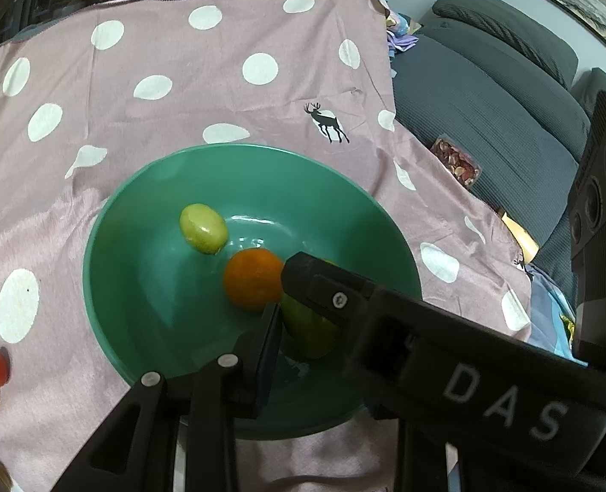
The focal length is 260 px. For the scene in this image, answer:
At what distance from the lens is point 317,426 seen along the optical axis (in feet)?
0.29

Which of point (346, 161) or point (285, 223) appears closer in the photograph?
point (285, 223)

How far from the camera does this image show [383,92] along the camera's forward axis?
506 millimetres

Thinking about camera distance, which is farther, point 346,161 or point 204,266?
point 346,161

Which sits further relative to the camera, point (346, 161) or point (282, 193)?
point (346, 161)

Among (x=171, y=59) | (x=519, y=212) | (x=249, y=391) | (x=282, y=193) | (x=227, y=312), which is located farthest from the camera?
(x=519, y=212)

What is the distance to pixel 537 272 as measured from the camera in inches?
16.82

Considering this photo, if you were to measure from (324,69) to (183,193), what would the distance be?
405 millimetres

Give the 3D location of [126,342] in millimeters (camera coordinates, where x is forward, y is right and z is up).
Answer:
(107, -93, -50)

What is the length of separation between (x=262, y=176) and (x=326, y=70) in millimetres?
361

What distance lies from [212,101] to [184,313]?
356 mm

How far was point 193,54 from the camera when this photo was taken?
350 mm

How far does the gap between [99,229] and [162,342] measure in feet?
0.27

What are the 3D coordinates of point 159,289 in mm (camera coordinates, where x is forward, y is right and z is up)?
(173, -108, -32)

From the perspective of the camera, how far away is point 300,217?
9.42 inches

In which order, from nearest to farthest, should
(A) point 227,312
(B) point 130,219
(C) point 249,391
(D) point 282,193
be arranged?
(C) point 249,391 → (B) point 130,219 → (A) point 227,312 → (D) point 282,193

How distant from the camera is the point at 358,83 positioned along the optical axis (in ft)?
1.51

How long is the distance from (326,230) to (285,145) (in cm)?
19.3

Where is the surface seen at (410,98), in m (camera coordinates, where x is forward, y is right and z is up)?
(0.524, 0.254, 0.359)

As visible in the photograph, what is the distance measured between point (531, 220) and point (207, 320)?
25.53 inches

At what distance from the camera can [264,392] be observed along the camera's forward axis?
73mm

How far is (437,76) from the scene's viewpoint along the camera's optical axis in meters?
0.52

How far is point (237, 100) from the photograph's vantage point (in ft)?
1.29
